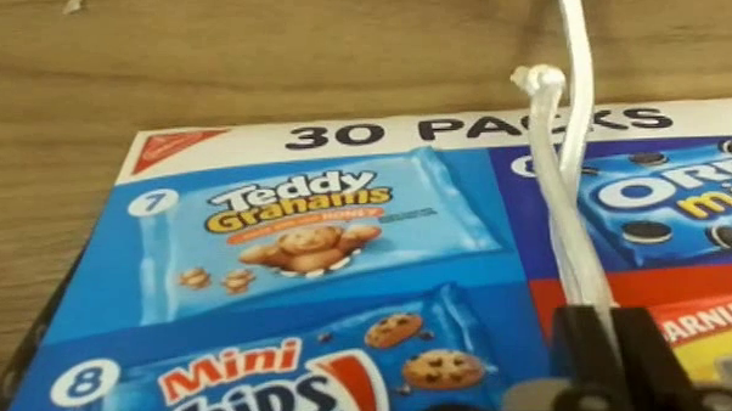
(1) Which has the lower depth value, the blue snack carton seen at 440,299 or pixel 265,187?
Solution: the blue snack carton seen at 440,299
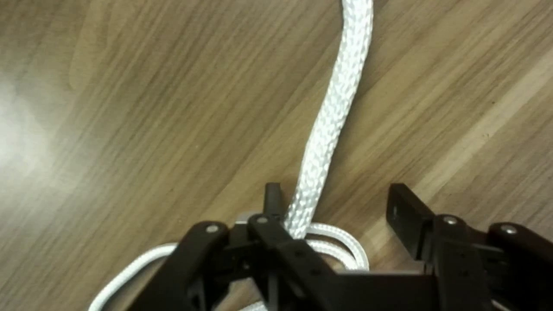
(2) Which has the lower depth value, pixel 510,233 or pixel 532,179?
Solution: pixel 510,233
